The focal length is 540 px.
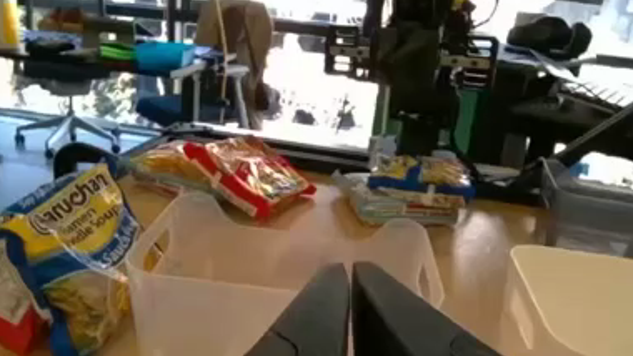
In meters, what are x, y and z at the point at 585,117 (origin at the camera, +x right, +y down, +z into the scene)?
(0.519, -0.117, 1.065)

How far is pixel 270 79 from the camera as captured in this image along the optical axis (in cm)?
330.9

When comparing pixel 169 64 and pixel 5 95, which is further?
pixel 5 95

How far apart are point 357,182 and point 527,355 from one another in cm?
35.0

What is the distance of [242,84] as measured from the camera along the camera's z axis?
2.822m

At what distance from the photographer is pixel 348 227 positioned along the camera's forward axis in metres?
0.611

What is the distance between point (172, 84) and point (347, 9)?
1.217 meters

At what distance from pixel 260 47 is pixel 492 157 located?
1976mm

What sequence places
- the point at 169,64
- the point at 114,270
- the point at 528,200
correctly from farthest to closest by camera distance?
the point at 169,64, the point at 528,200, the point at 114,270

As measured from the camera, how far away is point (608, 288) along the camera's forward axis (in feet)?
1.349

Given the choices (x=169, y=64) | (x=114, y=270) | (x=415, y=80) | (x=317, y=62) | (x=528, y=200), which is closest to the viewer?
(x=114, y=270)

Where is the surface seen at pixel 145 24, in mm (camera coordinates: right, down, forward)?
(-1070, -961, 3339)

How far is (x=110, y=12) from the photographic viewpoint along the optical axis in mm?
3335

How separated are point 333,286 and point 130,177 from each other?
0.610m

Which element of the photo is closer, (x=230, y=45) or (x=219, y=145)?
(x=219, y=145)

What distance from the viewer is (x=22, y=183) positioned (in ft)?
9.083

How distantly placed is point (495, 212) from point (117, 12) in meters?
3.194

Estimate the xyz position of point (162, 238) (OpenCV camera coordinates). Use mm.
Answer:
(-108, 42, 371)

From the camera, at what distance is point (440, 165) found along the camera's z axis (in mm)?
659

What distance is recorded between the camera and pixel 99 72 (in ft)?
6.777

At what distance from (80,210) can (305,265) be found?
0.709 ft

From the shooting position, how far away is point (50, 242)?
0.340 metres

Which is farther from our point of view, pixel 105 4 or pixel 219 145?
pixel 105 4
